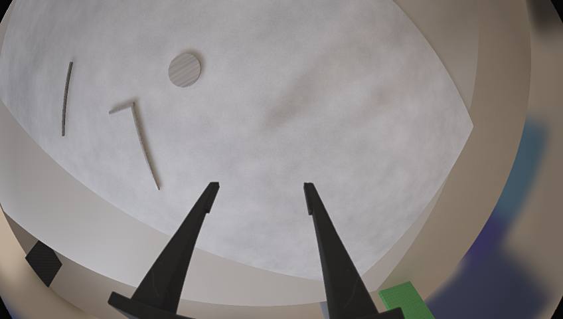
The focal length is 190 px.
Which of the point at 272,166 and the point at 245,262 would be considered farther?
the point at 245,262

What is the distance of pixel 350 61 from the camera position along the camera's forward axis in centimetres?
12.7

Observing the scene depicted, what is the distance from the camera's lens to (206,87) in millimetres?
120

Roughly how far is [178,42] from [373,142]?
17.3 centimetres

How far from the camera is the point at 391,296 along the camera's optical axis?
1.766 m

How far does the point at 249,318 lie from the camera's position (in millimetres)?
1656

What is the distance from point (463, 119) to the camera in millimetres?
165

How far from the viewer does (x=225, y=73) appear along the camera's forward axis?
0.119 m

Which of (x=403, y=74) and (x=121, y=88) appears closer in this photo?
(x=121, y=88)

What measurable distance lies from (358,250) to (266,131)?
7.28 inches

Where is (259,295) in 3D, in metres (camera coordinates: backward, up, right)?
(-0.225, -0.190, -0.030)

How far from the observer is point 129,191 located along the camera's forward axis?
139 millimetres

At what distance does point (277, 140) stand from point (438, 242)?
2723 millimetres

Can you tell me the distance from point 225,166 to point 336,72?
109mm

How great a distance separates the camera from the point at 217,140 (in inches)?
5.35

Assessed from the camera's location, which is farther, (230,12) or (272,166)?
(272,166)

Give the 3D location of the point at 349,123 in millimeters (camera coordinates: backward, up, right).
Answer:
(-146, 28, 54)
